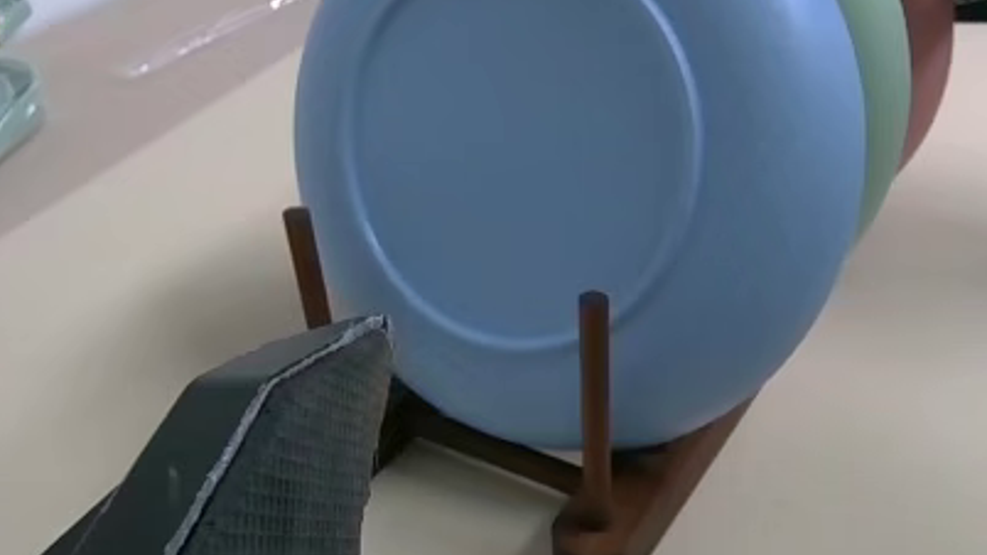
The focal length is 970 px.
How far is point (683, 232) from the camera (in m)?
0.249
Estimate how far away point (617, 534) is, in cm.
26.8
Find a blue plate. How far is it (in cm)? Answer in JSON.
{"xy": [580, 77], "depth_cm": 24.8}
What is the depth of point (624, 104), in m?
0.247
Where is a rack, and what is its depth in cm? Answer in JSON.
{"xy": [624, 494], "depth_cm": 28.2}
